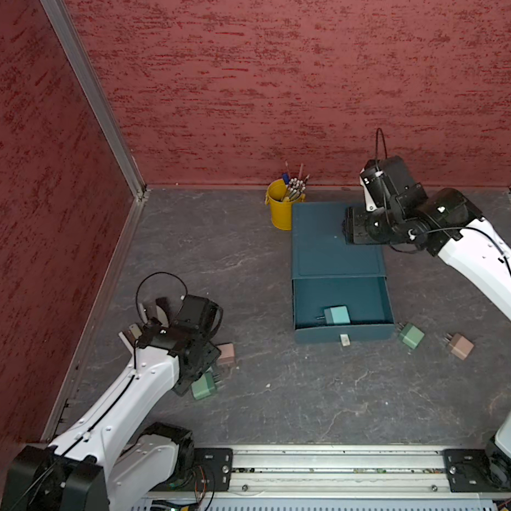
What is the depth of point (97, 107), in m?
1.01
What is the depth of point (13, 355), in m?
0.75
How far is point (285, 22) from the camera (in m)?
0.87
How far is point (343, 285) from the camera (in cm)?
83.2
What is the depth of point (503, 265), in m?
0.48
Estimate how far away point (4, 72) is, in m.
0.73
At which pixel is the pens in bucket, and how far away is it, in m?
(297, 186), 1.004 m
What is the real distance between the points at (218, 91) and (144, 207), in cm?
44.3
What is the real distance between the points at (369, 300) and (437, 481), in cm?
35.5
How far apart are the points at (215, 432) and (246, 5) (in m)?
0.89
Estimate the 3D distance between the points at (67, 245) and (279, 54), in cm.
65.8
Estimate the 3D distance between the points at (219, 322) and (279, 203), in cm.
40.8
